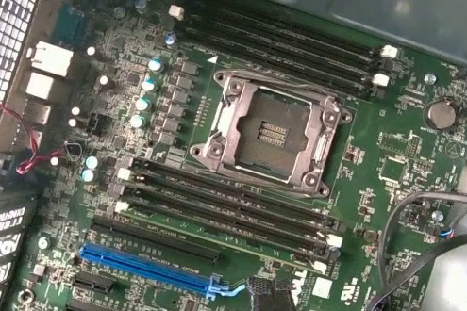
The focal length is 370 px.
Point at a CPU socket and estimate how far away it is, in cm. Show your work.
Pixel: (274, 127)
Endpoints: (216, 115), (330, 149)
Apparent size = √((330 − 216)² + (149 − 115)²) = 119 px
Actual size ≈ 8.4 cm
Distance = focal length × actual size / apparent size = 370 × 8.4 / 119 = 26.1 cm
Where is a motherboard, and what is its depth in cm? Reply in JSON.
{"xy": [250, 133], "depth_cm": 26.4}
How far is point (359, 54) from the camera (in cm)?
26.8
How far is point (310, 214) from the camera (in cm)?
26.2
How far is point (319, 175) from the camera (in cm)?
26.3
